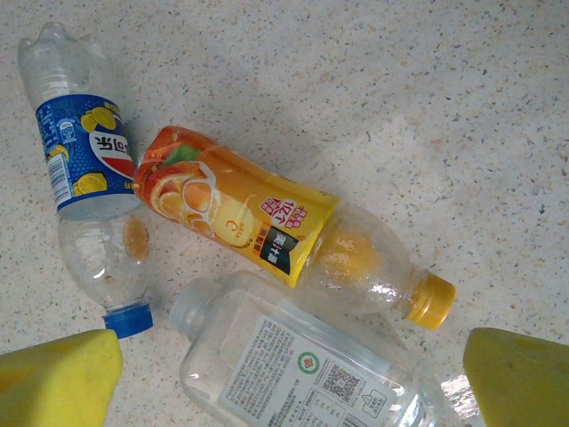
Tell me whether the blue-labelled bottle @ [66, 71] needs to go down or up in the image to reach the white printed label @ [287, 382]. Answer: down
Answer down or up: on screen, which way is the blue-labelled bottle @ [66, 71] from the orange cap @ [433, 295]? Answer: up
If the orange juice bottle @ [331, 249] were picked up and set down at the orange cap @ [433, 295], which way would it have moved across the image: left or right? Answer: right
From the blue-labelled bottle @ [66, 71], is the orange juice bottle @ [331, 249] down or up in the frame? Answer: down
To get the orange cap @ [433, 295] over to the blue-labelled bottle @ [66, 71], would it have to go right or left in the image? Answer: left
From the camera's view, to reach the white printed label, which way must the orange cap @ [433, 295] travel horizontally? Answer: left
